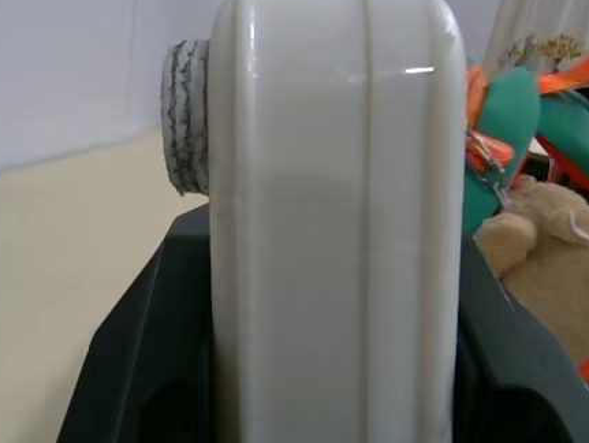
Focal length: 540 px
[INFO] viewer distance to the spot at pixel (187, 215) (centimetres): 8.2
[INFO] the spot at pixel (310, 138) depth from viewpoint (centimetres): 6.0
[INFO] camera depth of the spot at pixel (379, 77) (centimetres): 6.1
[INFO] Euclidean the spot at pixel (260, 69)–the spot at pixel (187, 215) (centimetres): 3.0
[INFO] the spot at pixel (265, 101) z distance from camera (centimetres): 6.0
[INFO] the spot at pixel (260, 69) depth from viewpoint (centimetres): 6.0
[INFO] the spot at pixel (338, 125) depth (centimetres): 6.0
